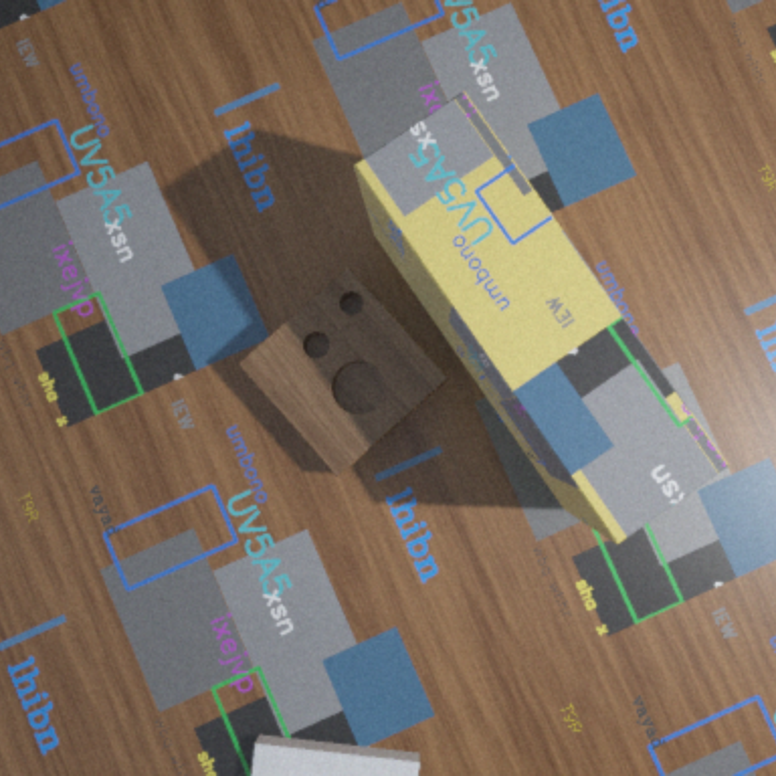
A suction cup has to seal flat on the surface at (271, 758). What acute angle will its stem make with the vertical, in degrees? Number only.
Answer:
0
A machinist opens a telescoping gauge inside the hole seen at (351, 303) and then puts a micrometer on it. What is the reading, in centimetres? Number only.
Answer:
1.1
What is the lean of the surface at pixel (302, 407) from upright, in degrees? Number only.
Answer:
90
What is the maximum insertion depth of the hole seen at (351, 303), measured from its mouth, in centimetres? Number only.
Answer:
1.2
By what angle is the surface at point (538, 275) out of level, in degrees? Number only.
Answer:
0
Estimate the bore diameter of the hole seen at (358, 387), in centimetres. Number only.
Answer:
2.6
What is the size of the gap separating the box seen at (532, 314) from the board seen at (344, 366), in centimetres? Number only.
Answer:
1.1
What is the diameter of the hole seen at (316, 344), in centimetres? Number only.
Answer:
1.3
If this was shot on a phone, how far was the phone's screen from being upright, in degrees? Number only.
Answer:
85
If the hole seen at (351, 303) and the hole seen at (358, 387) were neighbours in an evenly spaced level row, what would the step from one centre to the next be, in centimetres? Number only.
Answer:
4.1
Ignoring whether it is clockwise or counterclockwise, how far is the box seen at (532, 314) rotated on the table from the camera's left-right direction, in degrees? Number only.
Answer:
56
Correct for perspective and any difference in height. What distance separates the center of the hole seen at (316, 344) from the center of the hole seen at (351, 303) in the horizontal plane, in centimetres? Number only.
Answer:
2.6
